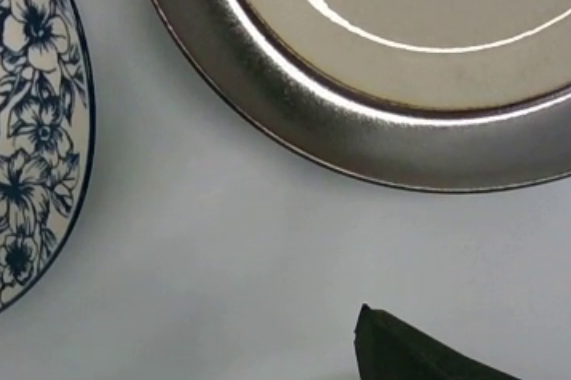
Is the grey-rimmed plate at pixel [451, 21] right or left of the gripper's fingertips from this viewpoint? right
If the gripper travels 60 mm the way it's pointing, do its fingertips pass the point level with the grey-rimmed plate at pixel [451, 21]? no
